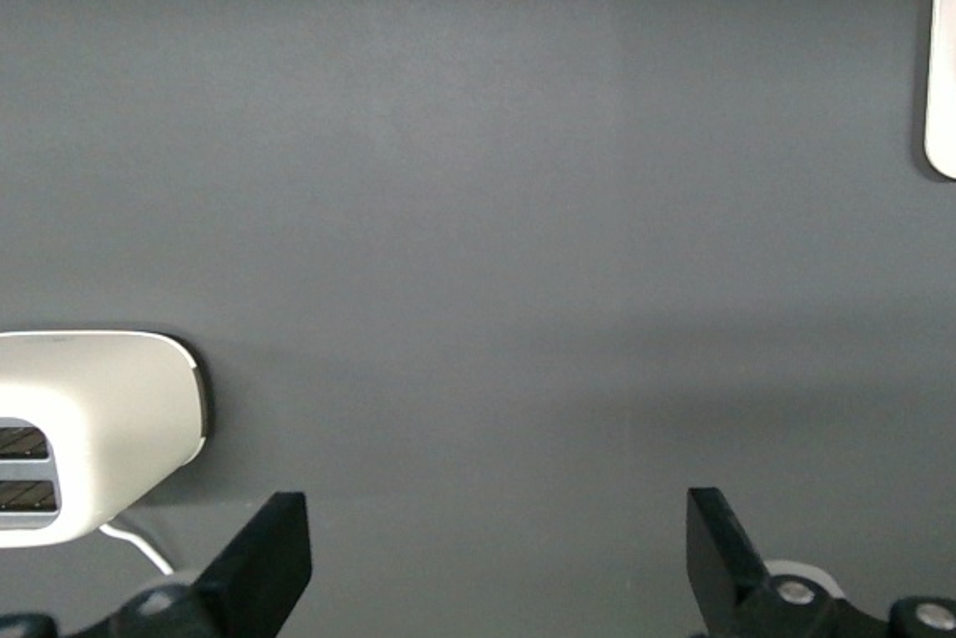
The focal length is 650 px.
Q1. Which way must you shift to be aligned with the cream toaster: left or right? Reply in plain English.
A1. Left for the cream toaster.

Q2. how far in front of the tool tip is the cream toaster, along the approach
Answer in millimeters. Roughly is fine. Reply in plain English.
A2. About 305 mm, forward only.

